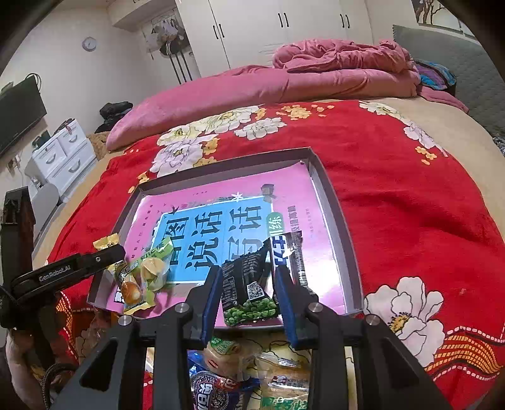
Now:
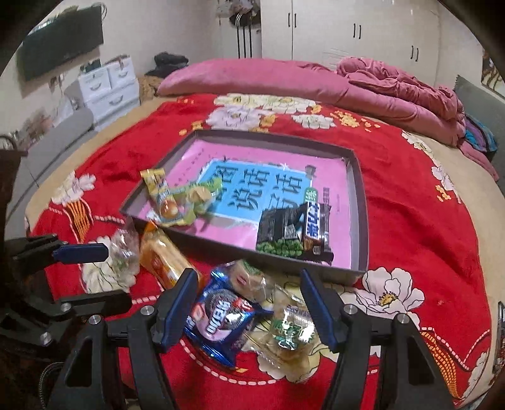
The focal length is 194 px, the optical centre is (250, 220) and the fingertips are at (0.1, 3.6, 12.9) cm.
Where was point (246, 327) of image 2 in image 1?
[235, 406]
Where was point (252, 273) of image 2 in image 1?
[223, 352]
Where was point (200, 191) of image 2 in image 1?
[149, 266]
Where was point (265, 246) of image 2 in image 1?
[233, 312]
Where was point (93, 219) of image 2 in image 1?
[72, 312]
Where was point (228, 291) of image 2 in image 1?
[207, 372]
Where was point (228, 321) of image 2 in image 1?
[214, 405]
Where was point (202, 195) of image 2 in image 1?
[152, 269]
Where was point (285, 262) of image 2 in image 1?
[261, 326]
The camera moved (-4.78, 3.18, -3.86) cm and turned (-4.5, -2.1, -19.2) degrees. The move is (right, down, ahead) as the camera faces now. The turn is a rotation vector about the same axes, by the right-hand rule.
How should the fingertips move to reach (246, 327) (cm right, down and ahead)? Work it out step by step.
Same point in image 1: (235, 406)
Lens distortion: too large to triangulate
Depth by eye ≈ 14.6 cm
Right of the camera ≈ -0.4 cm
Down from the camera ≈ 9.0 cm
From the fingertips = (right, down, depth) - fingertips = (-0.4, 9.0, 14.6) - (0.1, 3.6, 12.9) = (-0.5, 5.4, 1.7) cm
Would the fingertips close on that exact spot? no
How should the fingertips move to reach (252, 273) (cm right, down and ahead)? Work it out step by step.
Same point in image 1: (223, 352)
Lens distortion: too large to triangulate
Depth by eye ≈ 16.9 cm
Right of the camera = (x - centre x) * depth / focal length = (252 - 250) * 16.9 / 194 = 0.2 cm
Down from the camera = (y - centre y) * depth / focal length = (273 - 220) * 16.9 / 194 = 4.6 cm
From the fingertips = (right, down, depth) - fingertips = (0.2, 4.6, 16.9) - (0.1, 3.6, 12.9) = (0.1, 1.0, 4.0) cm
Would the fingertips close on that exact spot? no
